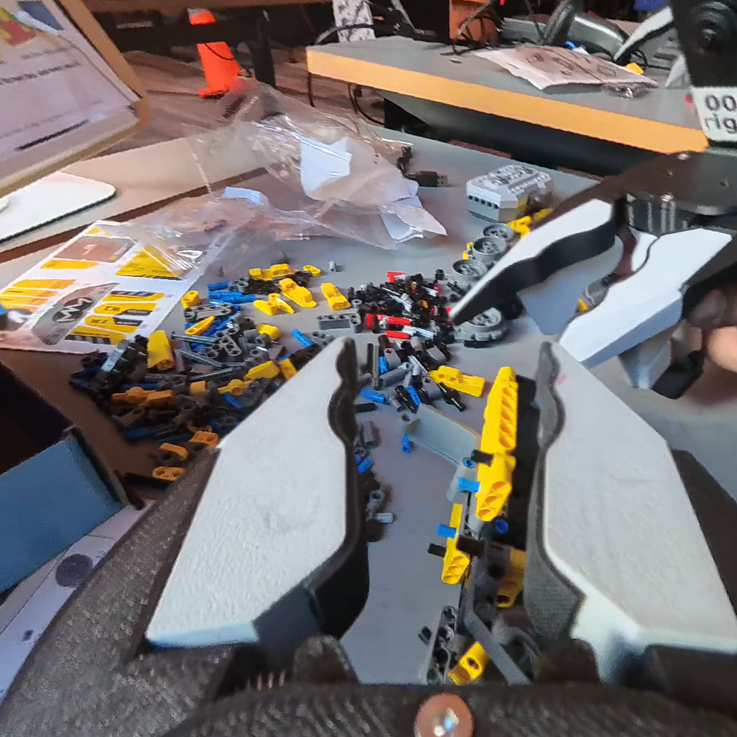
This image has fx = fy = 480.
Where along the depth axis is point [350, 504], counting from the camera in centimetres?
8.1 centimetres

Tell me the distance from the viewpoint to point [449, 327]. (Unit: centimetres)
35.2 centimetres

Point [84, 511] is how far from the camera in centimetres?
23.6 centimetres

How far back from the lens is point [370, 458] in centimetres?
26.9 centimetres

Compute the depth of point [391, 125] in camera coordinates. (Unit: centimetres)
92.7 centimetres

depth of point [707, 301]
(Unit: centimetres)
19.4 centimetres

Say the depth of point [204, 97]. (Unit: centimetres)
351.3 centimetres

